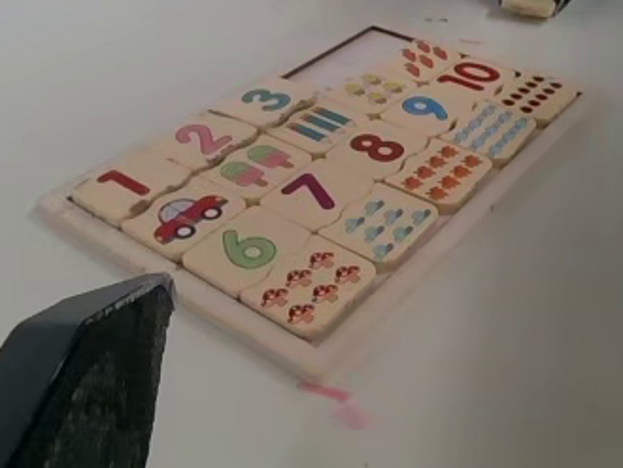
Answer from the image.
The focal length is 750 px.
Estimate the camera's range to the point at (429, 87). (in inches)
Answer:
Approx. 12.6 inches
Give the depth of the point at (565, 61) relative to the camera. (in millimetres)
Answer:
Approx. 348 millimetres
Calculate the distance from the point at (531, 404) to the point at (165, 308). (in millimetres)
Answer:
Approx. 133 millimetres
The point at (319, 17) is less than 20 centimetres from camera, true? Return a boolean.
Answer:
False
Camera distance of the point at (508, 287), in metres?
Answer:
Approx. 0.231 metres
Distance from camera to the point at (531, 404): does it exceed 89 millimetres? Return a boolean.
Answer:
True
